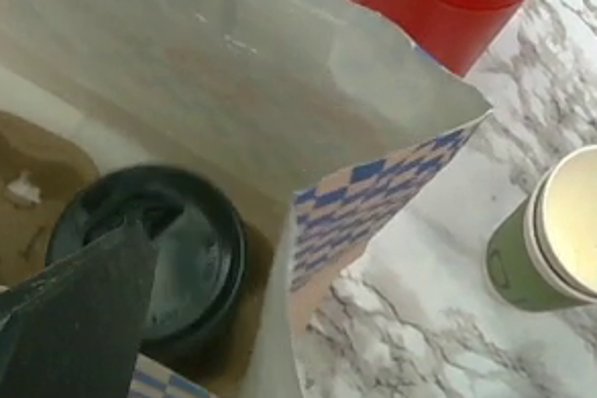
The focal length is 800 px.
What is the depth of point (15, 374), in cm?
9.8
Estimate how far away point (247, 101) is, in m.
0.34
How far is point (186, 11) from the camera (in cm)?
29.8
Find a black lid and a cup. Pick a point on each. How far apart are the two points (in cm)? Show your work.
Black lid: at (184, 211), depth ≈ 36.4 cm
Cup: at (547, 252), depth ≈ 43.3 cm
Difference across the image ≈ 17.9 cm
Depth difference = 43.3 - 36.4 = 6.9 cm
Total distance = sqrt(difference across the image^2 + depth difference^2) = sqrt(17.9^2 + 6.9^2) = 19.2 cm
